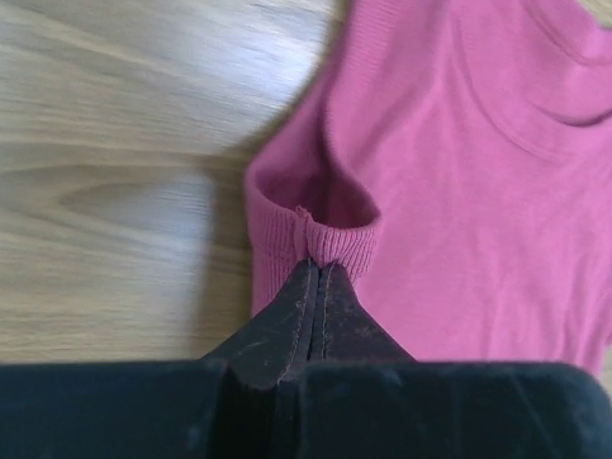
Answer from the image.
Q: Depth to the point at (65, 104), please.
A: 15.2 centimeters
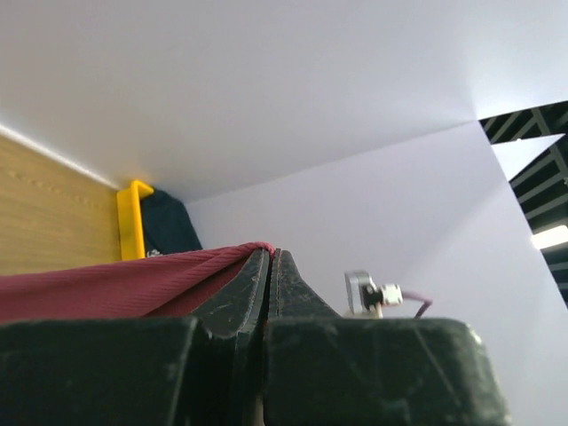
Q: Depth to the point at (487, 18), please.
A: 59.6 centimeters
